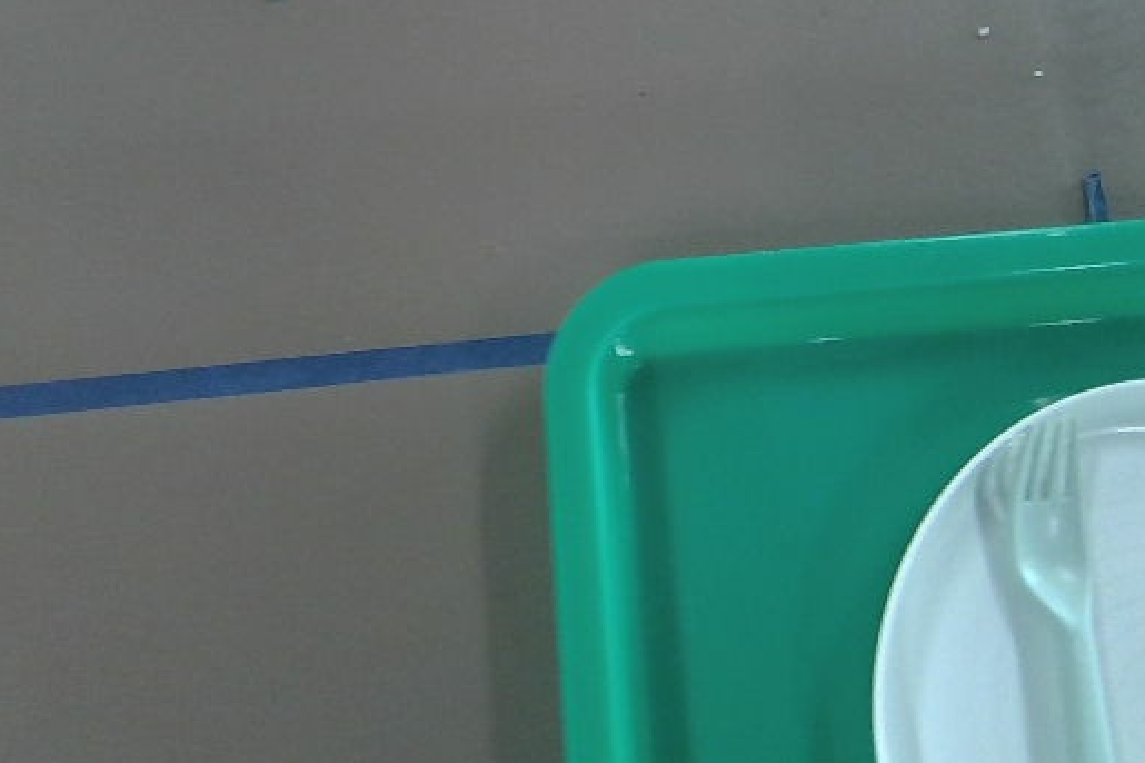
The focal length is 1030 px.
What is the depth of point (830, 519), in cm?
28.6
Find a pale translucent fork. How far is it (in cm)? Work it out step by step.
Location: (1030, 492)
Edges: (1011, 615), (1092, 605)
Size in pixels = √((1092 - 1011)² + (615 - 605)²) = 82 px
Real size ≈ 2.1 cm
Distance = focal length · real size / size in pixels = 1030 · 2.1 / 82 = 26.4 cm
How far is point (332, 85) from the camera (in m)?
0.316
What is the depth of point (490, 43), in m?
0.320
